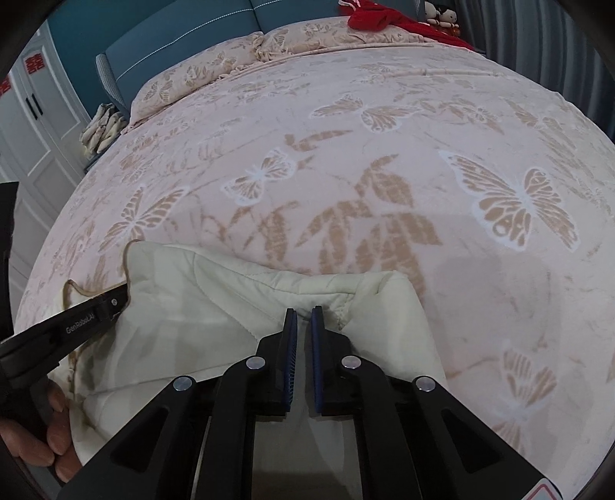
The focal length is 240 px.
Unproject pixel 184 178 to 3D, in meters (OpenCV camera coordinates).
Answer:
(-0.148, -0.095, 0.244)

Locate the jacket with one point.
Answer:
[215, 292]

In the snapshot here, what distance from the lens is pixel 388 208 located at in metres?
0.149

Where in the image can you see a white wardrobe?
(34,126)

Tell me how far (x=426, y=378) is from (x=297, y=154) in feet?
0.676

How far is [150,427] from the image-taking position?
4.3 centimetres

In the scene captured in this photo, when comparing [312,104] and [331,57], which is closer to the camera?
[312,104]

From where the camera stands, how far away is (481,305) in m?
0.100

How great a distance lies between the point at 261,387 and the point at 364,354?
0.160 feet

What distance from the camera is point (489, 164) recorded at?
155 mm

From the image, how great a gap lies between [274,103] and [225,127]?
91 mm

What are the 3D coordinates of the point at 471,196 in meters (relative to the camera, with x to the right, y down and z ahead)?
(0.117, -0.045, 0.140)

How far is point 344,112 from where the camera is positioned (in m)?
0.249

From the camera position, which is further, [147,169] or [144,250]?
[147,169]

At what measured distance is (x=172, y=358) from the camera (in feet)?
0.393

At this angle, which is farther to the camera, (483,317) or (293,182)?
(293,182)

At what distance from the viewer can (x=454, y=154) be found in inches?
6.67

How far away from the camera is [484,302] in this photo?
0.327ft

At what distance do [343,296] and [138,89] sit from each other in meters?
1.587
